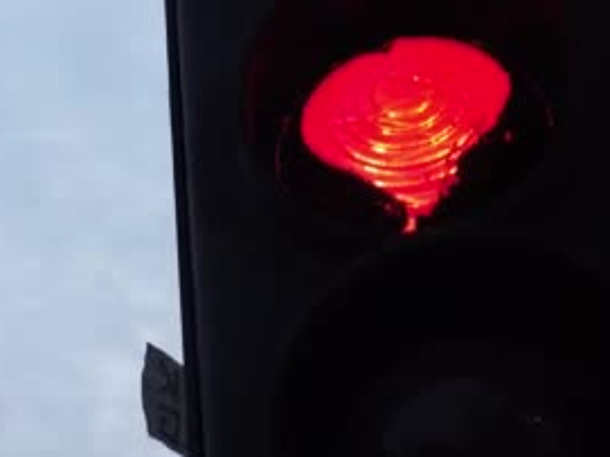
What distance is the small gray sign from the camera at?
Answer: From the viewpoint of this photo, the small gray sign is 16.1 feet away.
